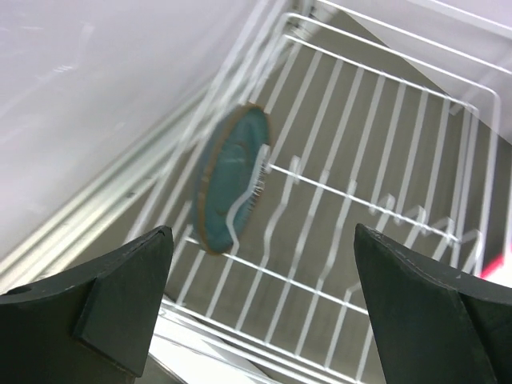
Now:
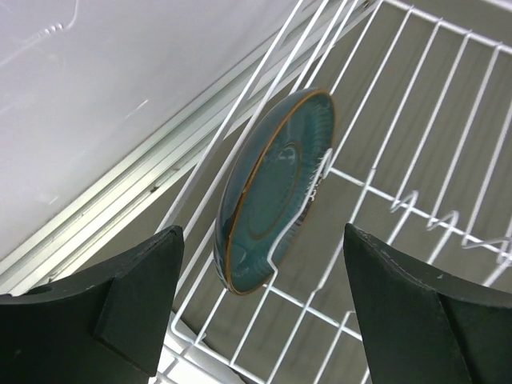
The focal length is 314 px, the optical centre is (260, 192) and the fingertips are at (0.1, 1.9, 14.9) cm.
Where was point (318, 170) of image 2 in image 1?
[258, 159]
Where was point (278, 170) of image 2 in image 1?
[231, 162]
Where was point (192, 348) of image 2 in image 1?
[173, 309]
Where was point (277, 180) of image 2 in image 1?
[230, 167]
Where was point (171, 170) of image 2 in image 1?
[144, 179]
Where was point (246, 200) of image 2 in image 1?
[210, 187]
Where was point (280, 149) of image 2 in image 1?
[230, 145]
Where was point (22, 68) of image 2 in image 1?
[36, 97]
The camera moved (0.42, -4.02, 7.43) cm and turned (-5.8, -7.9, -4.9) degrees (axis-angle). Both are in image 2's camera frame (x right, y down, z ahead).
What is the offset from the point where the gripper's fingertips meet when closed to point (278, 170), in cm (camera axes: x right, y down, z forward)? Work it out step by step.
Match in image 1: (231, 162)
Lens distortion: small
Corrected for the turn = (231, 162) rotated by (5.8, 7.9, 4.9) degrees = (278, 129)
Disparity in y = 129 - 170 = -41 px
Pixels from centre = 129 - 192 = -63 px
Depth = (focal length * move down - pixels from centre * move ahead) / disparity = (314 * (-4.02) - (-63) * 7.43) / (-41) = (-1262.28 - (-468.09)) / (-41) = -794.19 / (-41) = 19.4 cm
Right of the camera = (x - centre x) * depth / focal length = (278 - 260) * 19.4 / 314 = 1.1 cm
Down from the camera = (y - centre y) * depth / focal length = (170 - 192) * 19.4 / 314 = -1.4 cm
From the fingertips = (right, down, depth) - fingertips = (1.1, -1.4, 19.4) - (0.1, 1.9, 14.9) = (1.0, -3.3, 4.5) cm
Between the fingers? no
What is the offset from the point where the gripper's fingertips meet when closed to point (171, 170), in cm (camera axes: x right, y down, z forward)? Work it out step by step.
Match in image 1: (144, 179)
Lens distortion: small
Corrected for the turn = (144, 179) rotated by (5.8, 7.9, 4.9) degrees = (193, 140)
Disparity in y = 140 - 170 = -30 px
Pixels from centre = 140 - 192 = -52 px
Depth = (focal length * move down - pixels from centre * move ahead) / disparity = (314 * (-4.02) - (-52) * 7.43) / (-30) = (-1262.28 - (-386.36)) / (-30) = -875.92 / (-30) = 29.2 cm
Right of the camera = (x - centre x) * depth / focal length = (171 - 260) * 29.2 / 314 = -8.3 cm
Down from the camera = (y - centre y) * depth / focal length = (170 - 192) * 29.2 / 314 = -2.0 cm
From the fingertips = (right, down, depth) - fingertips = (-8.3, -2.0, 29.2) - (0.1, 1.9, 14.9) = (-8.4, -3.9, 14.3) cm
Between the fingers? no
